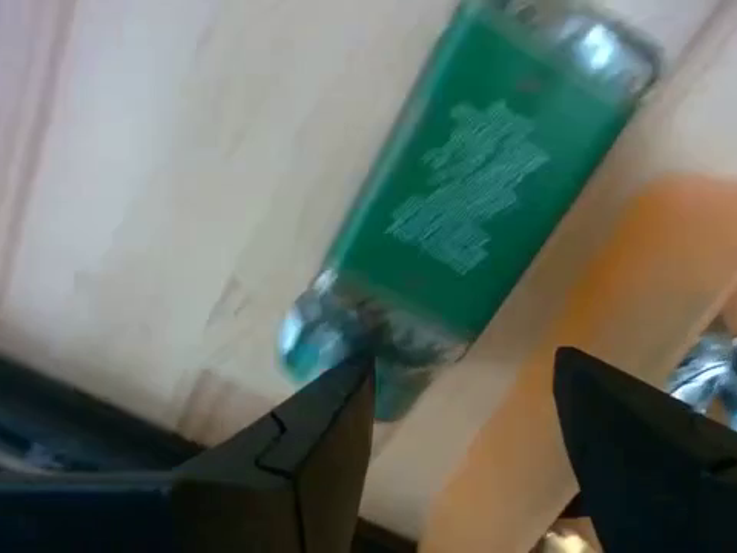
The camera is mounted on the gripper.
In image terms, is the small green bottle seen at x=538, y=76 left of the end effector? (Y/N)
N
